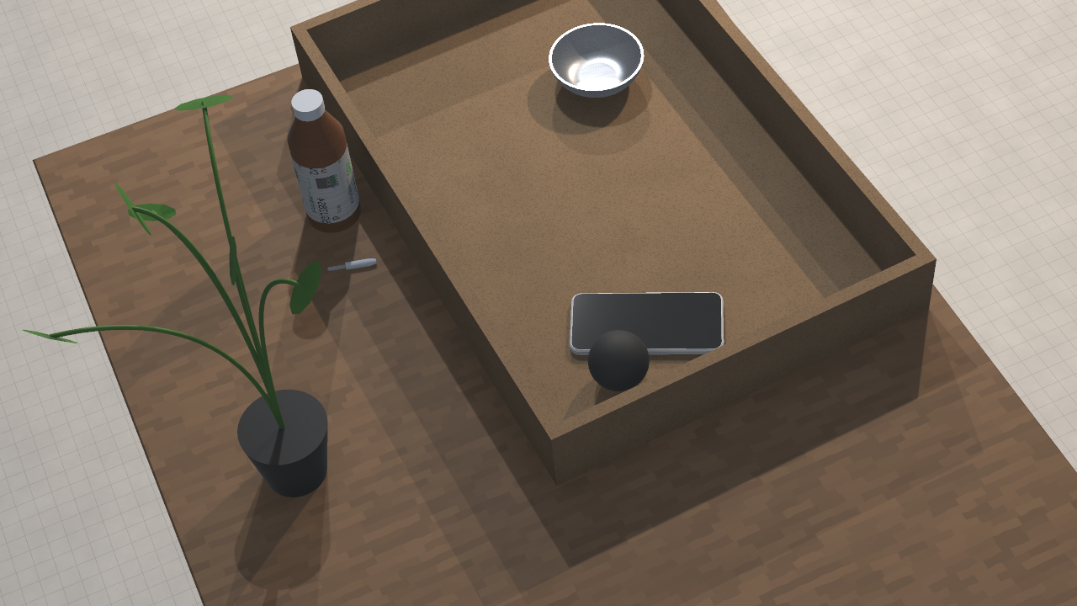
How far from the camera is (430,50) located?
2.04m

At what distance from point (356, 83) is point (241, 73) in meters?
1.08

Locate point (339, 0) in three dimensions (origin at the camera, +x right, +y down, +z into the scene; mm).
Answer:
(-333, -507, 3144)

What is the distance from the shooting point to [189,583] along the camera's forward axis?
2.48 meters

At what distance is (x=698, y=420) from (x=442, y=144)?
0.43 m

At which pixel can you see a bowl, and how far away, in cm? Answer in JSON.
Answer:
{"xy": [596, 60], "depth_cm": 201.0}

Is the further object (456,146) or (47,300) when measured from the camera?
(47,300)

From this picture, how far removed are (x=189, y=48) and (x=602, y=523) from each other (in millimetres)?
1683

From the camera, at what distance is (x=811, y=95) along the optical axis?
293.3cm

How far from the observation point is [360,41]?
6.630 ft

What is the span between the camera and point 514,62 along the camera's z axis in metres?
2.02

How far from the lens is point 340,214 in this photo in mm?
1878

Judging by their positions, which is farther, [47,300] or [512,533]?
[47,300]

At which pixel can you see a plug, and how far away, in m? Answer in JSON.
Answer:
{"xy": [354, 264], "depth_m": 1.860}

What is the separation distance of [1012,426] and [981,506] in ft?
0.30

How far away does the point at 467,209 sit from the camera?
6.232ft

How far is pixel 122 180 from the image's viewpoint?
1962mm

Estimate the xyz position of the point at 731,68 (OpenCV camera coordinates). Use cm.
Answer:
(20.1, -24.4, 195.4)

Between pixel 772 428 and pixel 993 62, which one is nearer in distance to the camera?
pixel 772 428
